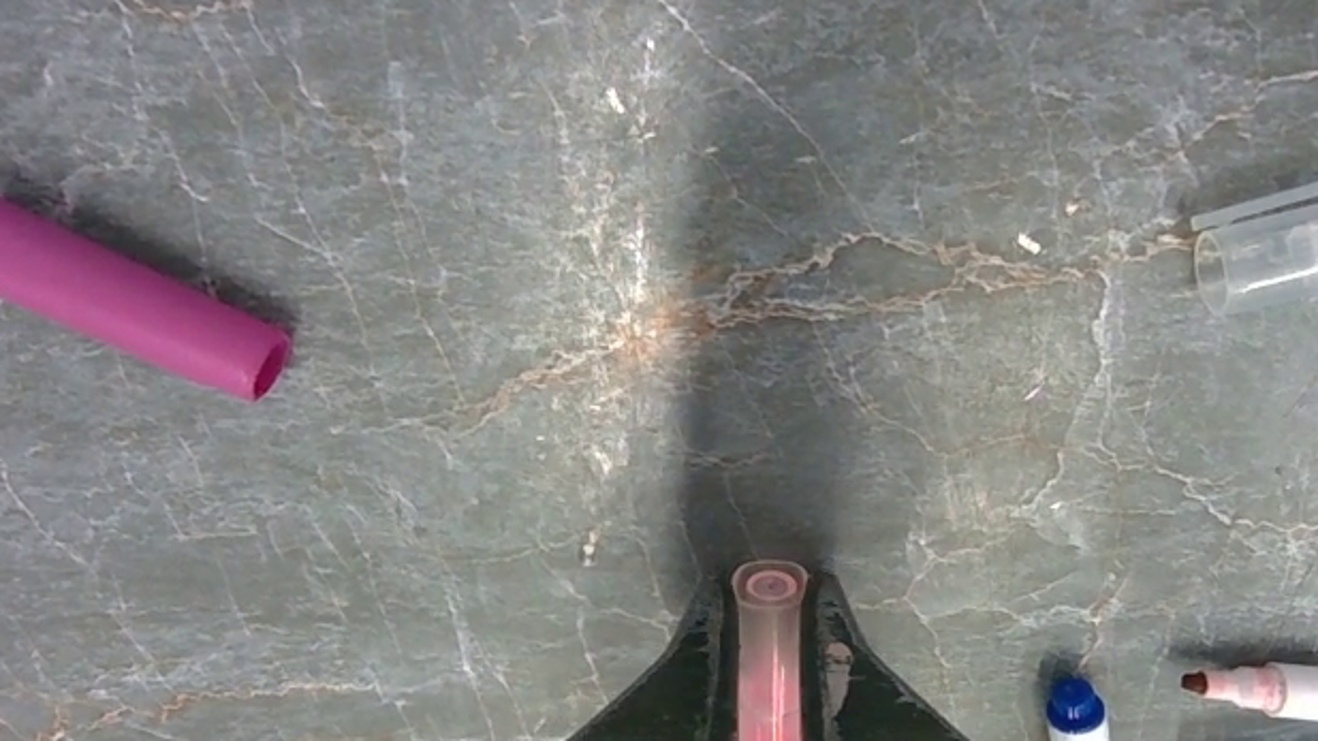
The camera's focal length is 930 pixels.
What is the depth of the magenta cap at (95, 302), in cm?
12.4
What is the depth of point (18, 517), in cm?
14.6
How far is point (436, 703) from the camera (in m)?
0.163
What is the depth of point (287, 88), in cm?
11.5
